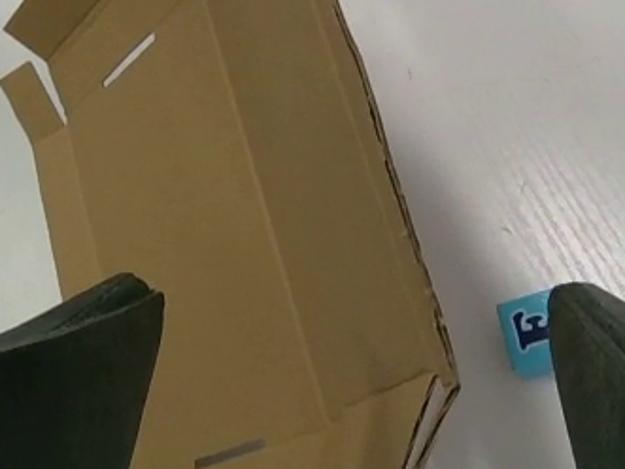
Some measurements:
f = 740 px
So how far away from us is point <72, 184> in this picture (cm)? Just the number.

42

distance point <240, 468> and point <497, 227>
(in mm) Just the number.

156

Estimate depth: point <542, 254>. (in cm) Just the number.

33

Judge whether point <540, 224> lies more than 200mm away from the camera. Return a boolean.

true

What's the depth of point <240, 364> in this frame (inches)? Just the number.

13

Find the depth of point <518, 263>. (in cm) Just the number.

33

